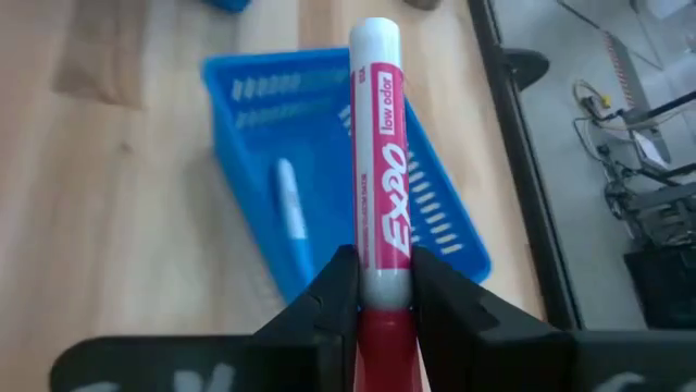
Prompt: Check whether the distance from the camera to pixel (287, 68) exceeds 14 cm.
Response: Yes

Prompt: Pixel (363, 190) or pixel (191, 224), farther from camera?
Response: Pixel (191, 224)

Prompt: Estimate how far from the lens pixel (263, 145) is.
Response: Approximately 21.5 cm

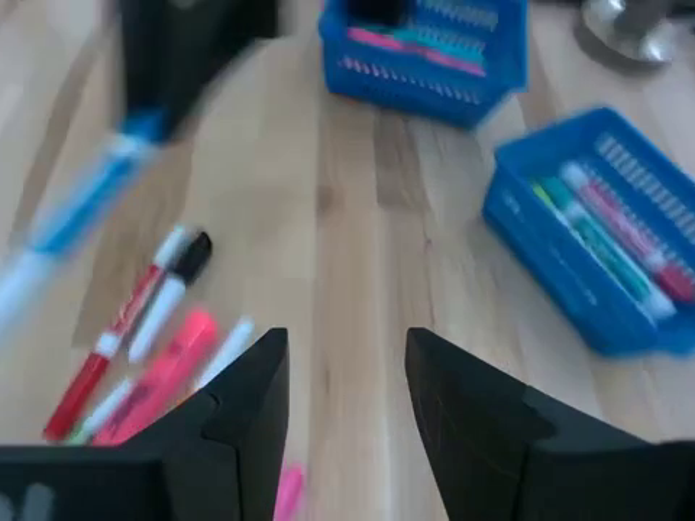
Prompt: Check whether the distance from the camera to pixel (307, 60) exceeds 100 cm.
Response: No

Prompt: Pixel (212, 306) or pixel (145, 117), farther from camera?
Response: Pixel (212, 306)

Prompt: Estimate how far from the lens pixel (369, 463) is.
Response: Approximately 24.8 cm

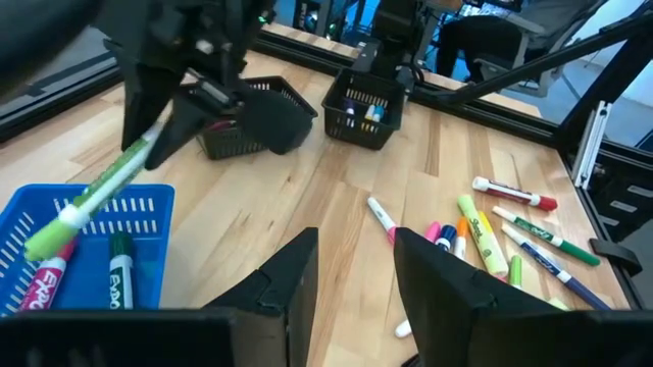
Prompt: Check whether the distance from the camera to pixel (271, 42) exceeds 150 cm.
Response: No

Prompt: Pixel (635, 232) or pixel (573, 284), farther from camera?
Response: Pixel (635, 232)

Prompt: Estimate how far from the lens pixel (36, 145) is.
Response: Approximately 36.6 cm

